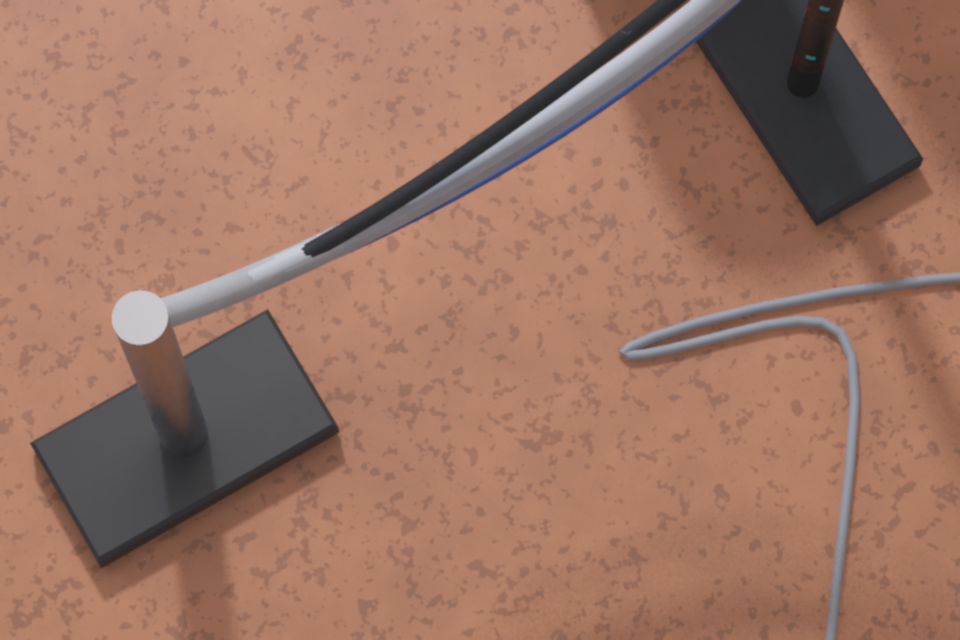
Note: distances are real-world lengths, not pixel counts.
Can you estimate how far point (588, 195) is from point (747, 173)? A rough figure will do. Spell it out. Seven centimetres.
Looking at this photo, what's the depth of point (588, 195)? A rough figure will do. Spell it out. One hundred forty centimetres.
Point (903, 387) — depth? A rough figure will do. Spell it out. One hundred thirty-seven centimetres.
Report the depth value at point (707, 268). A rough figure will do. Spell it out. One hundred thirty-nine centimetres.
Check whether the distance from the camera to point (747, 173) is below 70 centimetres. Yes or no? No.
Tell me the distance from the viewpoint to point (824, 5). A rough figure will do. Spell it out. One hundred twenty-nine centimetres.
What depth does the camera see point (486, 39) at? A rough figure will do. Spell it out. One hundred forty-two centimetres.
